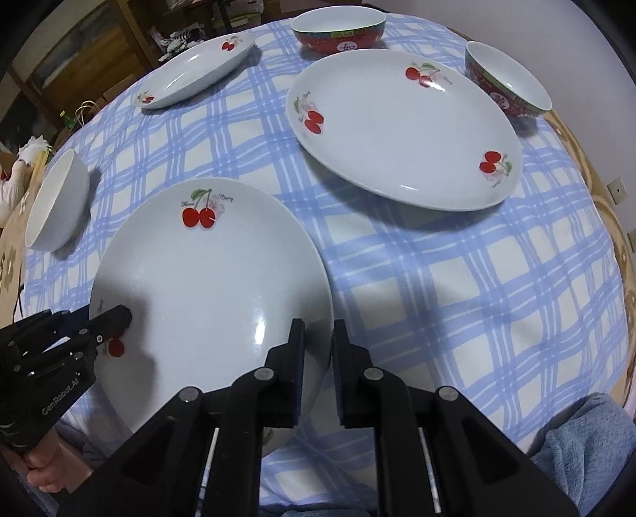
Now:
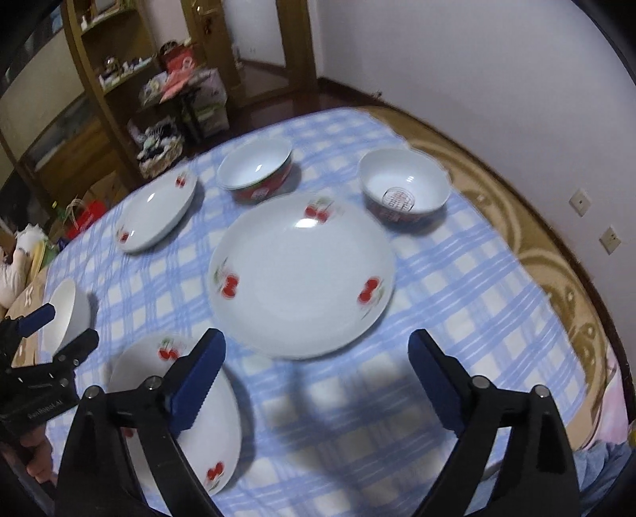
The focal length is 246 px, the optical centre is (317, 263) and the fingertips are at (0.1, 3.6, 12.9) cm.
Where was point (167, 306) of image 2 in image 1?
[203, 156]
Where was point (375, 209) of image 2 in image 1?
[487, 89]
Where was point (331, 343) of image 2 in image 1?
[452, 203]
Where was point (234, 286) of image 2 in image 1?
[318, 122]
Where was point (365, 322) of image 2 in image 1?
[497, 193]
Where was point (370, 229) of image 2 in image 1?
[486, 104]
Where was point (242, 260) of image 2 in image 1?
[328, 100]
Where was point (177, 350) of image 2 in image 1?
[215, 208]
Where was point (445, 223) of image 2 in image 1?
[538, 134]
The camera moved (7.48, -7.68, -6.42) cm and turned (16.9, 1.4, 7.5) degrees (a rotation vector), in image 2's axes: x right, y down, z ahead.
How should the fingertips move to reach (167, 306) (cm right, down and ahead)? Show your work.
In image 1: (203, 156)
Lens distortion: too large to triangulate
Estimated depth ≈ 26.2 cm
Right of the camera ≈ -18.7 cm
Down from the camera ≈ 5.3 cm
Offset = (right, down, depth) - fingertips = (-18.7, 5.3, 26.2) - (0.1, 3.6, 12.9) = (-18.8, 1.7, 13.3) cm
Would the fingertips close on that exact spot? no
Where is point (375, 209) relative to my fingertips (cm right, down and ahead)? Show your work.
In image 1: (487, 89)
Lens distortion: too large to triangulate
Estimated depth ≈ 27.4 cm
Right of the camera ≈ 6.7 cm
Down from the camera ≈ -6.3 cm
Offset = (right, down, depth) - fingertips = (6.7, -6.3, 27.4) - (0.1, 3.6, 12.9) = (6.6, -9.9, 14.5) cm
Would the fingertips close on that exact spot? no
